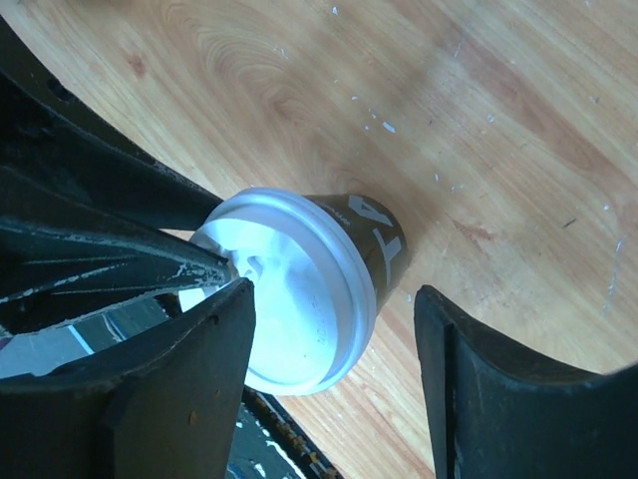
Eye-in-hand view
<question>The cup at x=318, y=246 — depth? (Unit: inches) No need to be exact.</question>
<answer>6</answer>
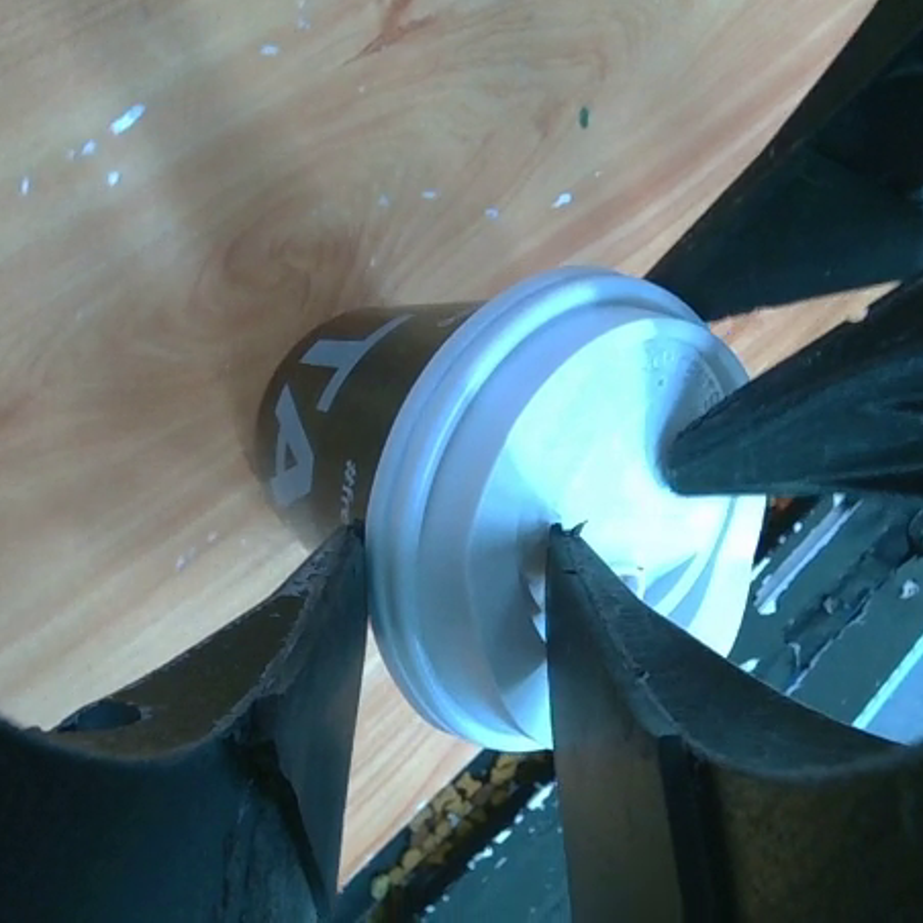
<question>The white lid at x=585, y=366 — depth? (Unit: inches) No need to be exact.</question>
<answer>6</answer>
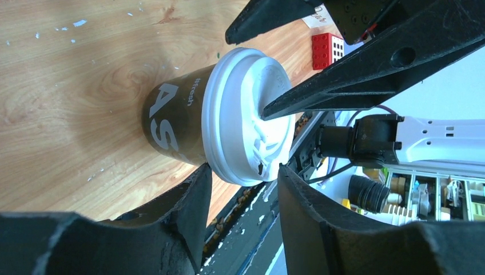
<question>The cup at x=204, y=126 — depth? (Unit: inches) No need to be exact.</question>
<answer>5</answer>
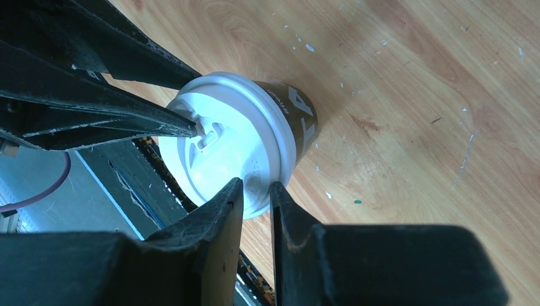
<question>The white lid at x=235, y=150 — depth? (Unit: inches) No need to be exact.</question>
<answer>6</answer>
